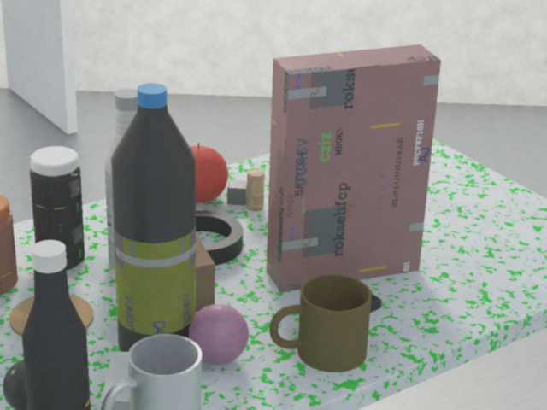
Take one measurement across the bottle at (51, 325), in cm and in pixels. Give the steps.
Actual size ≈ 5.3 cm
Edge pixels: (24, 327), (83, 324)
Size in the image = √((83 − 24)² + (327 − 324)²) = 59 px
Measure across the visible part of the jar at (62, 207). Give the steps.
Actual size ≈ 6.0 cm
Edge pixels: (33, 210), (82, 206)
Size in the image = √((82 − 33)² + (210 − 206)²) = 49 px
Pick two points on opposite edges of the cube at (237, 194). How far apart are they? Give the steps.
Actual size ≈ 3.3 cm
Edge pixels: (237, 180), (237, 204)
Size in the image = 204 − 180 = 24 px
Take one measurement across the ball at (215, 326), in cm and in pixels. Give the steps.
Actual size ≈ 6.5 cm
Edge pixels: (203, 307), (235, 358)
Size in the image = √((235 − 203)² + (358 − 307)²) = 60 px
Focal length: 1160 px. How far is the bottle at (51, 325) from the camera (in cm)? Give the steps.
Distance = focal length × actual size ÷ size in the image = 1160 × 5.3 ÷ 59 = 104.2 cm
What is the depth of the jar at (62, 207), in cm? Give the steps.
Distance = focal length × actual size ÷ size in the image = 1160 × 6.0 ÷ 49 = 142.0 cm
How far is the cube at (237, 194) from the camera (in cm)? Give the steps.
Distance = focal length × actual size ÷ size in the image = 1160 × 3.3 ÷ 24 = 159.5 cm
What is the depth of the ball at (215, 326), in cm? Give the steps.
Distance = focal length × actual size ÷ size in the image = 1160 × 6.5 ÷ 60 = 125.7 cm
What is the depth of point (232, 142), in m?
4.047
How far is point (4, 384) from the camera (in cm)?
118.5
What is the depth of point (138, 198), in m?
1.193
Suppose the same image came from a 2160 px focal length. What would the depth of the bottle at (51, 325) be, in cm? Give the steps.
Distance = focal length × actual size ÷ size in the image = 2160 × 5.3 ÷ 59 = 194.0 cm
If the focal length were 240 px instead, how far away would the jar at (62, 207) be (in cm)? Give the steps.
Distance = focal length × actual size ÷ size in the image = 240 × 6.0 ÷ 49 = 29.4 cm
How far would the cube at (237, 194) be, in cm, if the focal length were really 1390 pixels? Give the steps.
Distance = focal length × actual size ÷ size in the image = 1390 × 3.3 ÷ 24 = 191.1 cm
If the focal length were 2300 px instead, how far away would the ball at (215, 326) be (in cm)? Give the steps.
Distance = focal length × actual size ÷ size in the image = 2300 × 6.5 ÷ 60 = 249.2 cm
